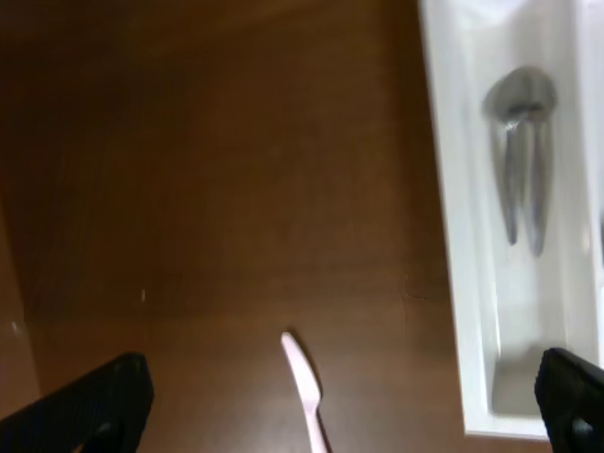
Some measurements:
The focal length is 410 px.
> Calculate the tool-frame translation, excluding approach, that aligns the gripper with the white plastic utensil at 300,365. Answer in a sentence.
Aligning the claw with the white plastic utensil at 300,365 in the end effector's frame takes 4.7 cm to the left and 22.7 cm down.
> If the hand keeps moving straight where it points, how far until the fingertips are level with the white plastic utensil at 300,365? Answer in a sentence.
Moving straight along its axis, the tool tip reaches the level of the white plastic utensil at 300,365 after 23.1 cm.
